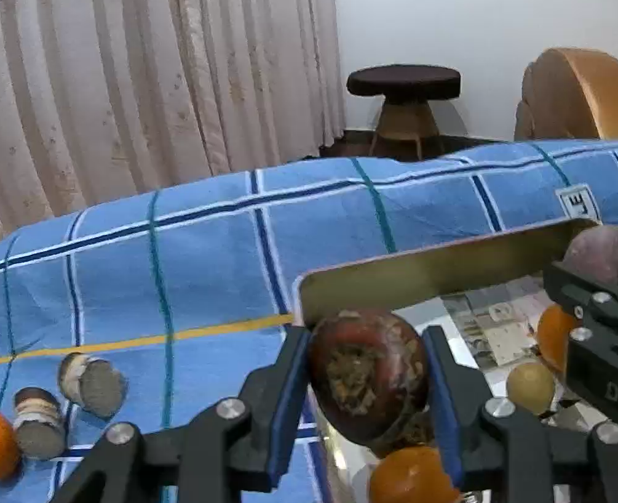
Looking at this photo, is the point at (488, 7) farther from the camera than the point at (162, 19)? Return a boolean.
true
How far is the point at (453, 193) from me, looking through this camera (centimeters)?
24.0
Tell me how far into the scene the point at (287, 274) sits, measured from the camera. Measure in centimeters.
23.7
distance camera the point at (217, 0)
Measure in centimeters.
122.5
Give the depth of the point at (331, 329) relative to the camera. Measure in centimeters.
11.0
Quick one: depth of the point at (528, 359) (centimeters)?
17.5
